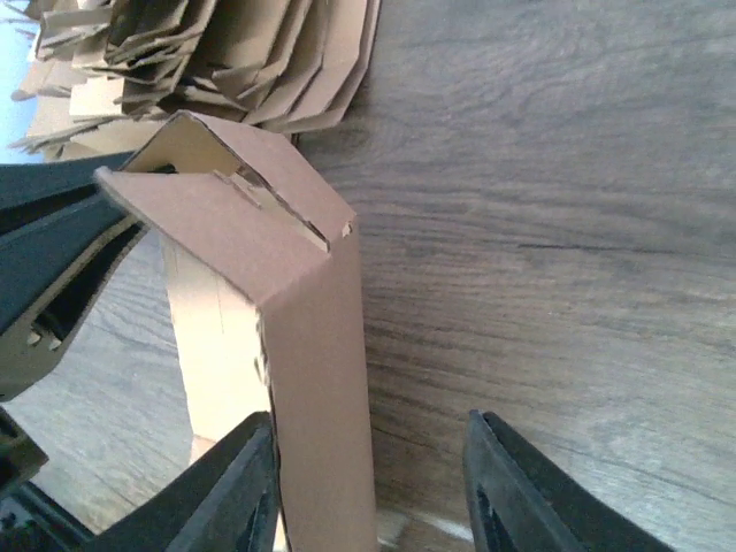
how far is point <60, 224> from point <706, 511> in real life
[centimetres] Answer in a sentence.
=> Point <60, 224> lies at a distance from point <706, 511> of about 26 cm.
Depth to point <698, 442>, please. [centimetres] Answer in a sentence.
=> From where the picture was taken, point <698, 442> is about 20 cm away.
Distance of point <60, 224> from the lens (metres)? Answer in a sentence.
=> Looking through the camera, point <60, 224> is about 0.11 m away.
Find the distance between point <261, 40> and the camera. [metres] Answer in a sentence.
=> Measured from the camera, point <261, 40> is 0.37 m away.
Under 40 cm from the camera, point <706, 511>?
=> Yes.
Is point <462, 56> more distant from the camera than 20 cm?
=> Yes.
